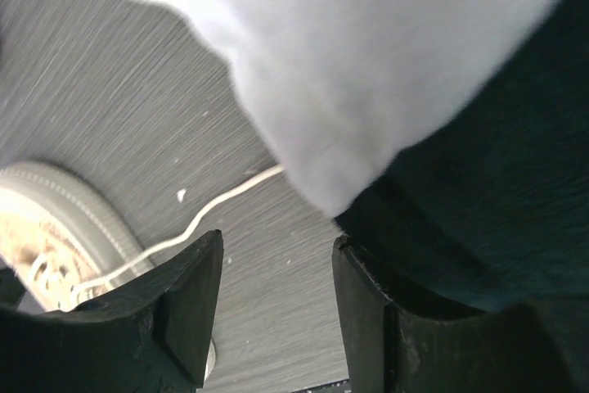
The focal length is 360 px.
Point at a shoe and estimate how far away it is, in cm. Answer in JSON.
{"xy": [55, 231], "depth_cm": 27.0}
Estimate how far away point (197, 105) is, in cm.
24.1
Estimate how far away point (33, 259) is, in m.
0.298
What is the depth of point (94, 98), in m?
0.269
